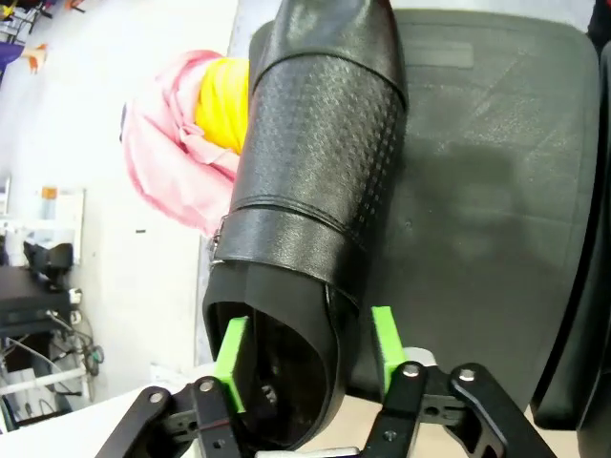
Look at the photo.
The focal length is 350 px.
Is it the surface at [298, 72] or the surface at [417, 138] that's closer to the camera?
surface at [298, 72]

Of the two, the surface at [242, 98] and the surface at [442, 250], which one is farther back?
surface at [242, 98]

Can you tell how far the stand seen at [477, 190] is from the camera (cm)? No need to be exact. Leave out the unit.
17

